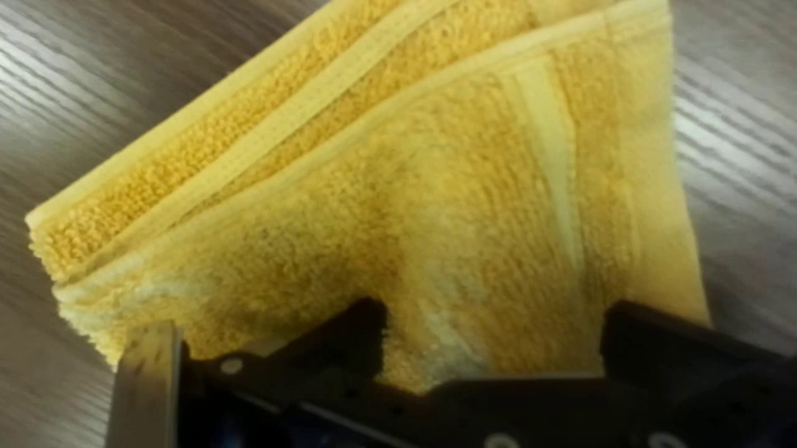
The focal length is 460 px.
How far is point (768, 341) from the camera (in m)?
0.142
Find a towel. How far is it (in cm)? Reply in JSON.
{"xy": [436, 205], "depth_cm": 13.1}
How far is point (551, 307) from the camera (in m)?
0.138
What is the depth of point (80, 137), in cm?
14.1
